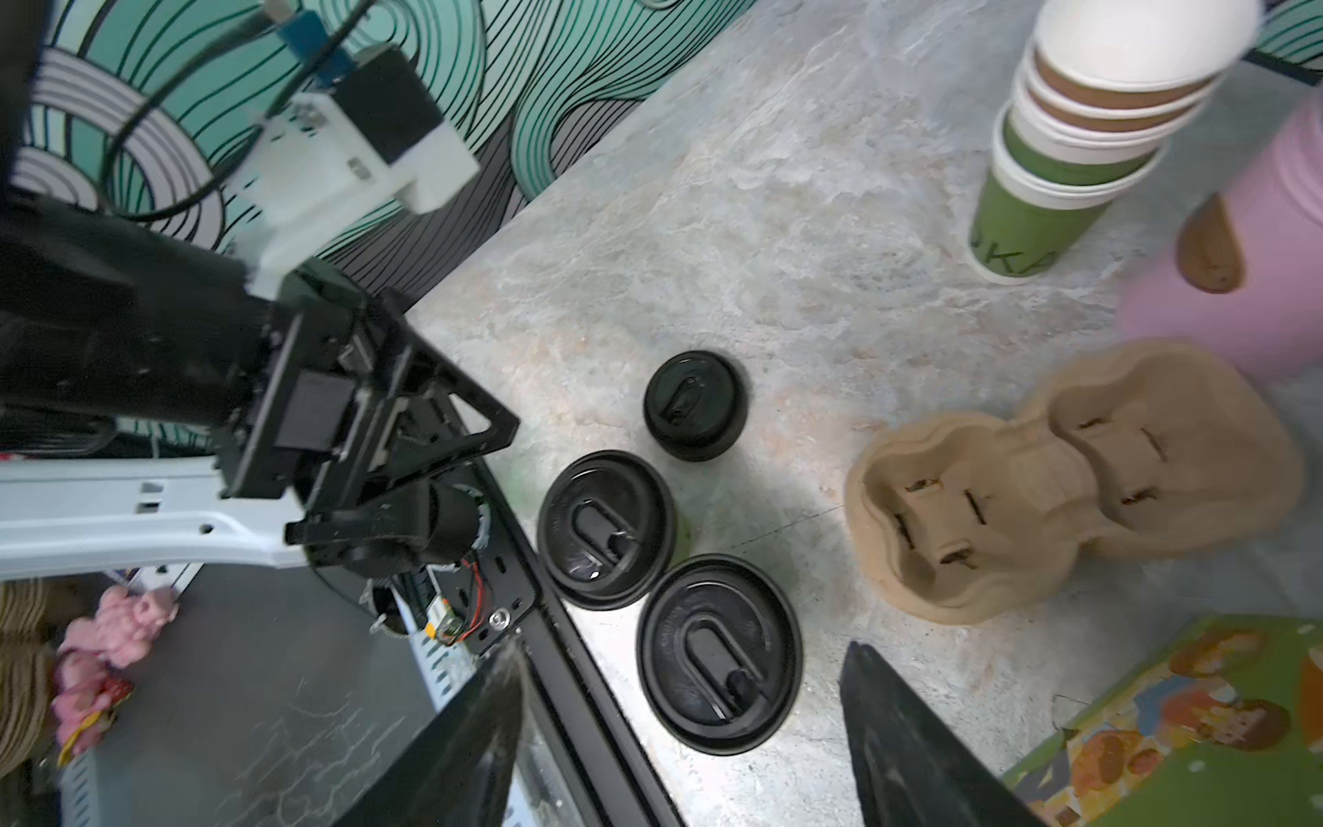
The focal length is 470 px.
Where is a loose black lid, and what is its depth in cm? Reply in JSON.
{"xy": [694, 415], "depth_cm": 37.4}
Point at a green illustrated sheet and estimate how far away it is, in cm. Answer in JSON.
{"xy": [1180, 731], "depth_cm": 21.7}
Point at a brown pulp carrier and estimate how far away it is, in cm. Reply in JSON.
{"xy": [1073, 480], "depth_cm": 25.4}
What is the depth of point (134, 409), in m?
0.141
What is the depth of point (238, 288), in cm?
15.3
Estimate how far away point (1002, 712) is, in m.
0.291
